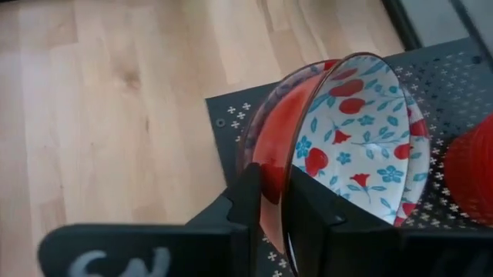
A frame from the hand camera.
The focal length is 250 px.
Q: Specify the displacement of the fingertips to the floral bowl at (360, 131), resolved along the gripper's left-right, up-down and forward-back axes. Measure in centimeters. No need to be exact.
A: right by 7 centimetres; up by 0 centimetres; forward by 6 centimetres
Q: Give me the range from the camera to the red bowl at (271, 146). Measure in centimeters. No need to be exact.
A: 11 centimetres
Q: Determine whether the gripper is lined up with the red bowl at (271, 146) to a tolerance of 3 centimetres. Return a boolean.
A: true
